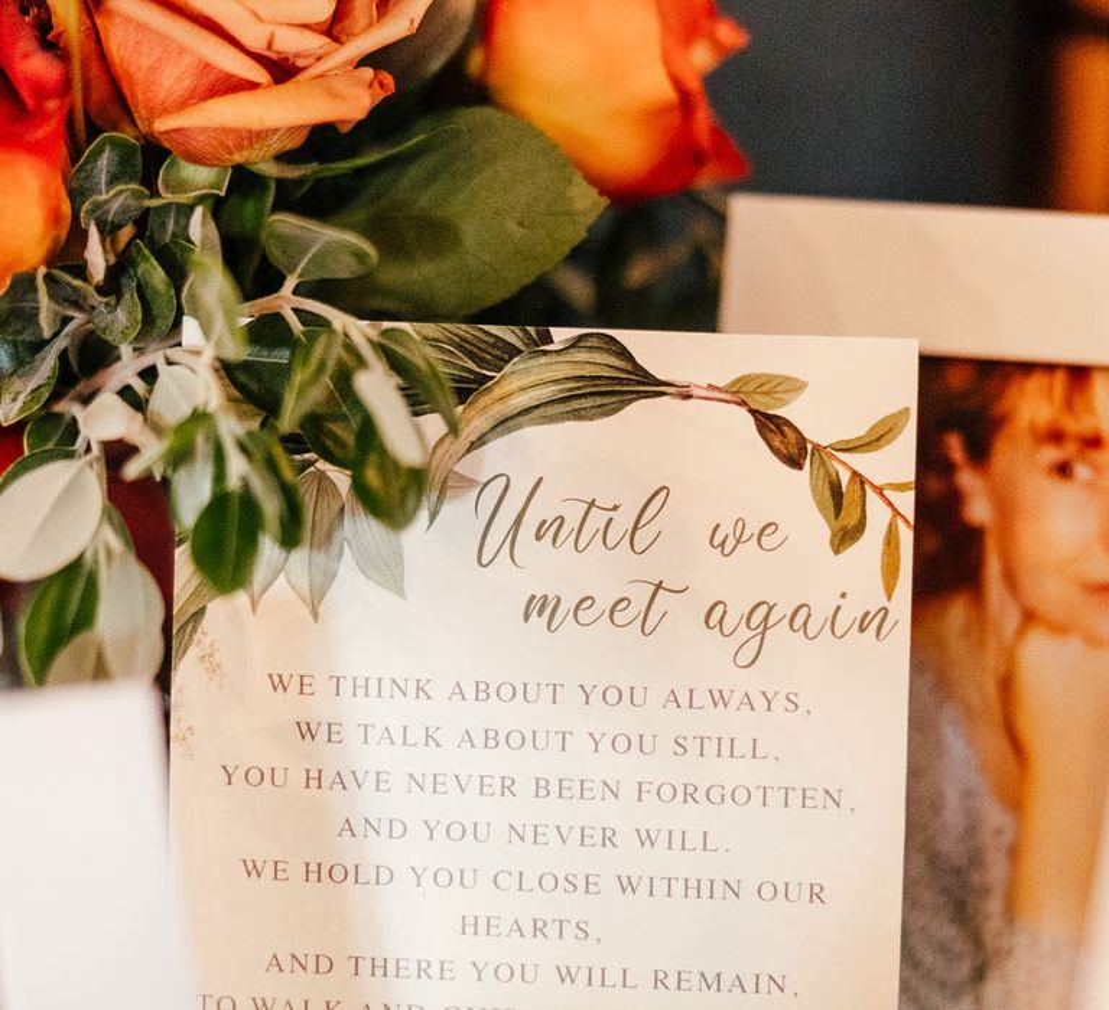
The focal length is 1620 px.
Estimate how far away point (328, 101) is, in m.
0.310
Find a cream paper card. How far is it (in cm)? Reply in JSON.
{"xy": [582, 714], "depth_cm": 33.7}
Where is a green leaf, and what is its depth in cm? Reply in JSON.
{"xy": [464, 217], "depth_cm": 33.7}
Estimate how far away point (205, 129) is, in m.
0.310
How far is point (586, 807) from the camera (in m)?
0.337
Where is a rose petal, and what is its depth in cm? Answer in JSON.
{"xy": [269, 116], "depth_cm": 30.6}
